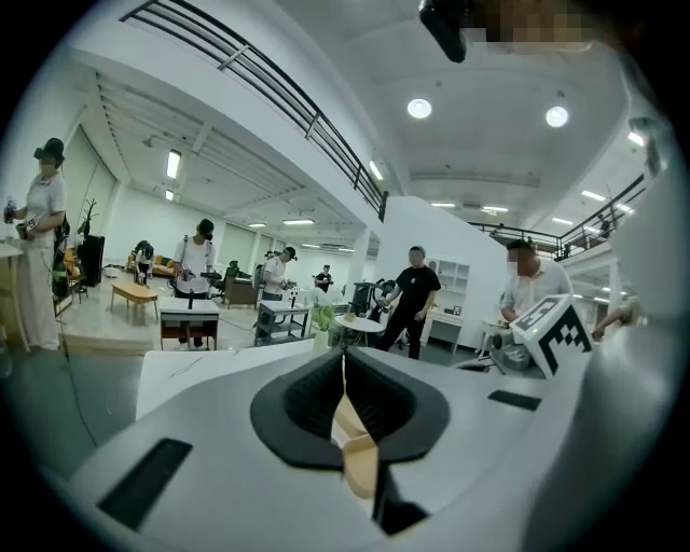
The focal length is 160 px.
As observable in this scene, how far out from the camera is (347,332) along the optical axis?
2877 millimetres

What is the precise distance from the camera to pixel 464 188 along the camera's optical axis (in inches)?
215.34

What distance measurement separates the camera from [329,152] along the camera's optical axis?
251.5 cm

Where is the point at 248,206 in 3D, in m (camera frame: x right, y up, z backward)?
(-2.596, 1.780, -3.992)

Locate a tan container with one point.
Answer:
(353, 426)

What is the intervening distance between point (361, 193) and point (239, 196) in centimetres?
312.9

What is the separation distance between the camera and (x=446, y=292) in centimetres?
325.1

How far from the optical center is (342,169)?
289.1 cm

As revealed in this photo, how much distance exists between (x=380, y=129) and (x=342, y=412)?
5592 millimetres

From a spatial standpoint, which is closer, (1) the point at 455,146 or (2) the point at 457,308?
(2) the point at 457,308

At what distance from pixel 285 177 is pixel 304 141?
93.6 cm

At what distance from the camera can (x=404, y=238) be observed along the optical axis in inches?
158.35

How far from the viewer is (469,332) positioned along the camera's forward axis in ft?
9.405

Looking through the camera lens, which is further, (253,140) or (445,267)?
(445,267)

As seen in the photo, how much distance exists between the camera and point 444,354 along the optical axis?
263.4cm

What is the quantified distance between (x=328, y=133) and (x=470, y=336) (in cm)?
499.0

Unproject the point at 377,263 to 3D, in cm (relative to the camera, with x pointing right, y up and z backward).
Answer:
(96.2, 18.2, -427.9)

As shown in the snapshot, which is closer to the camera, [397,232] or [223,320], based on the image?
[223,320]
